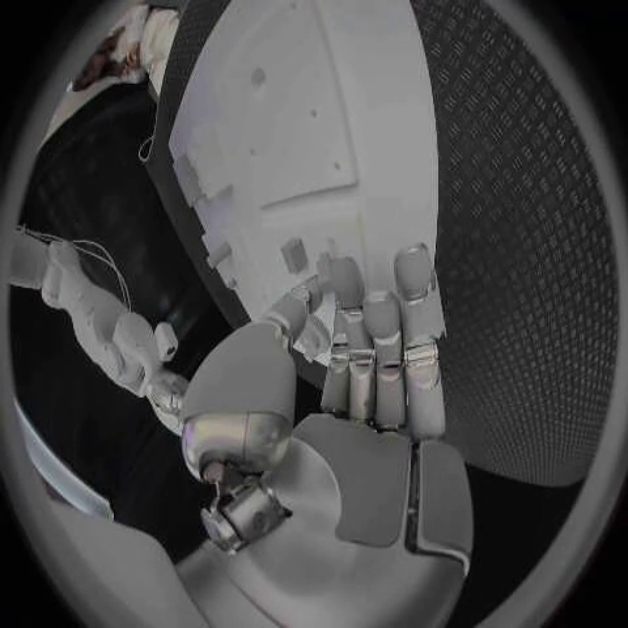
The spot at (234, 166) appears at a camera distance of 15.2 cm.
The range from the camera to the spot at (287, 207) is 14.8 cm.
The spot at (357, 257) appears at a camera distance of 12.6 cm.
